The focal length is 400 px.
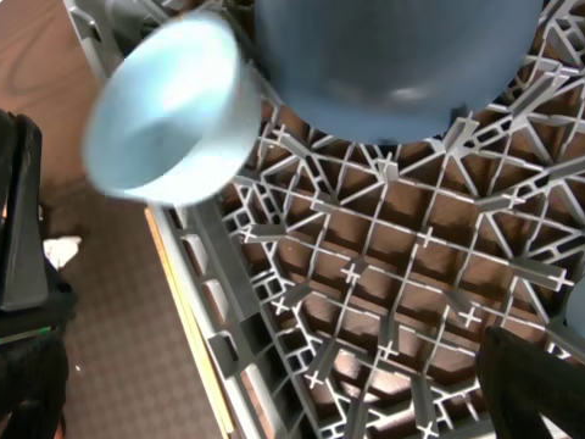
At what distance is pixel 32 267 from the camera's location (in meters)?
0.162

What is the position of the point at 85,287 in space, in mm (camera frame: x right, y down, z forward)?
(-224, 73, 417)

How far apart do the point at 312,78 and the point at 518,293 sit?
0.223 meters

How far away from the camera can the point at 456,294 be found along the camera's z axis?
31.5 cm

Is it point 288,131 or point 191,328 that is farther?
point 191,328

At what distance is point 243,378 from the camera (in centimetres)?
30.3

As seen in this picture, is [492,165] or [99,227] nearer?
[492,165]

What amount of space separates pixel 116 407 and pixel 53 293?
28.4 cm

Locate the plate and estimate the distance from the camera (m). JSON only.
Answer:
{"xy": [390, 55], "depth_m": 0.250}

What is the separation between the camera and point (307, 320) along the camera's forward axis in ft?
1.166

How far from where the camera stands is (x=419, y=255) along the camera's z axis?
0.333 m

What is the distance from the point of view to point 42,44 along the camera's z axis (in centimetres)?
44.3

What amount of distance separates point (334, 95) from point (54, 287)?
200mm

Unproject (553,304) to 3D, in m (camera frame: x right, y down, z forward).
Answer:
(0.194, 0.063, 0.300)

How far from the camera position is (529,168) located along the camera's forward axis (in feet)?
0.996

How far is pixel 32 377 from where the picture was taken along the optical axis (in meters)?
0.072

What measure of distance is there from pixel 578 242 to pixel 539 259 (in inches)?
1.10

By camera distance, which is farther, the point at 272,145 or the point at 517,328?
the point at 272,145
